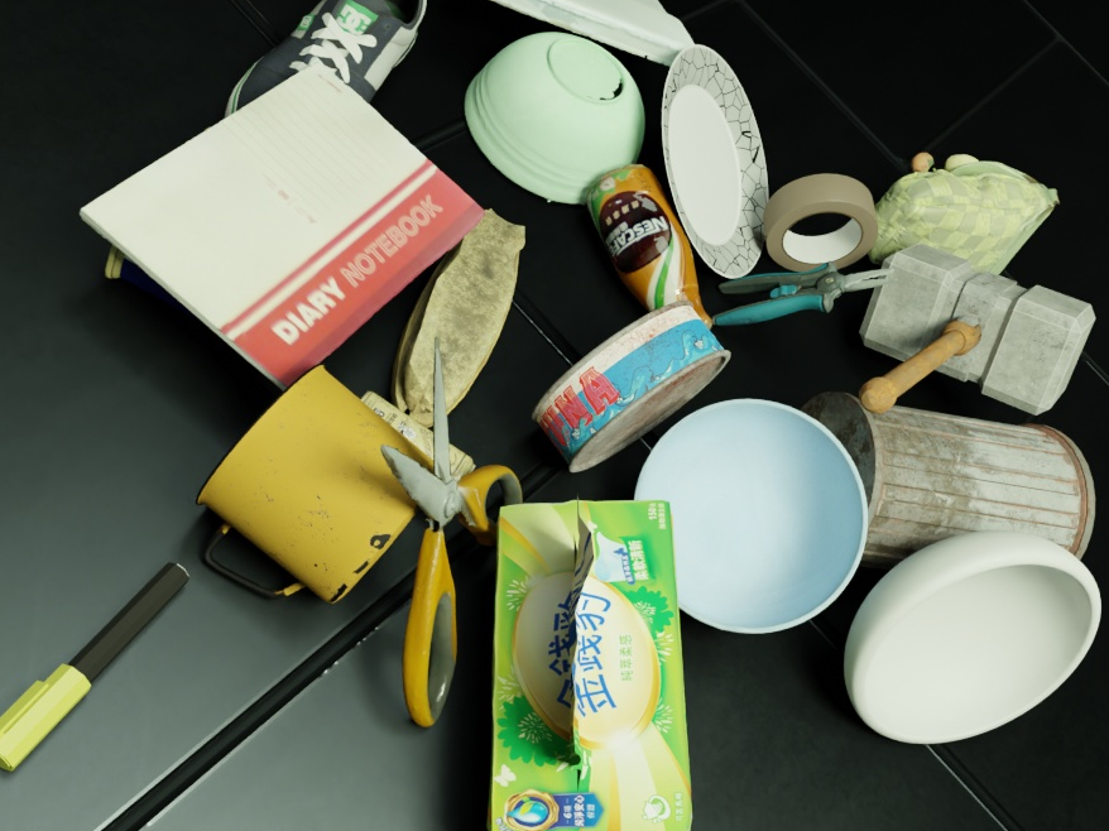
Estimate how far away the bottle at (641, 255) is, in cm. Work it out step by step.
Edge pixels: (634, 164), (710, 327)
Physical span parallel to the image plane ≈ 13.7 cm
Span in the image = √((710 − 634)² + (327 − 164)²) = 180 px
Focal length ≈ 1160 px
Depth = focal length × physical span / span in the image = 1160 × 13.7 / 180 = 88.3 cm
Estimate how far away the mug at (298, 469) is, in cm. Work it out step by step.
Edge pixels: (409, 443), (281, 592)
Physical span parallel to the image plane ≈ 10.8 cm
Span in the image = √((409 − 281)² + (592 − 443)²) = 196 px
Depth = focal length × physical span / span in the image = 1160 × 10.8 / 196 = 63.9 cm
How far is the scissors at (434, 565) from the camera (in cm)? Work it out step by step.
Edge pixels: (439, 346), (424, 726)
Physical span parallel to the image plane ≈ 21.1 cm
Span in the image = √((439 − 424)² + (726 − 346)²) = 380 px
Depth = focal length × physical span / span in the image = 1160 × 21.1 / 380 = 64.4 cm
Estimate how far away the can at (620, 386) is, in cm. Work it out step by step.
Edge pixels: (551, 441), (708, 326)
Physical span parallel to the image plane ≈ 12.8 cm
Span in the image = √((708 − 551)² + (441 − 326)²) = 195 px
Depth = focal length × physical span / span in the image = 1160 × 12.8 / 195 = 76.1 cm
